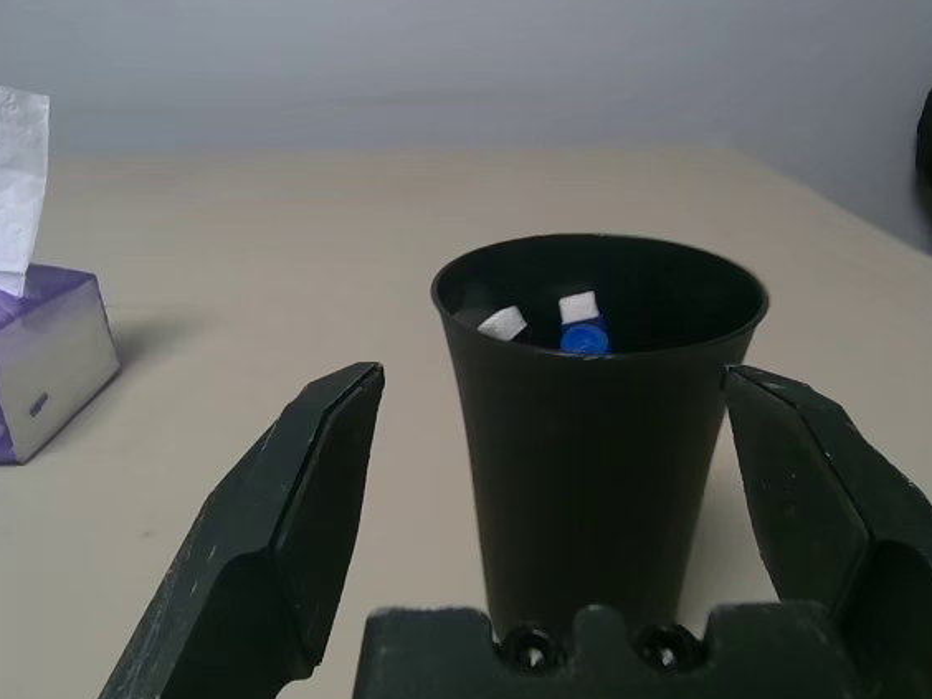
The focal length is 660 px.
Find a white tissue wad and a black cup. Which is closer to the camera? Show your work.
White tissue wad: pixel (5, 119), depth ~ 31.4 cm
Black cup: pixel (589, 445), depth ~ 14.5 cm
Compare the depths: 14.5 < 31.4
Closer to the camera: black cup
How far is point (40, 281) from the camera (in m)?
0.329
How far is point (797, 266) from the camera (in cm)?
51.9
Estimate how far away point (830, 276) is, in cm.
49.8
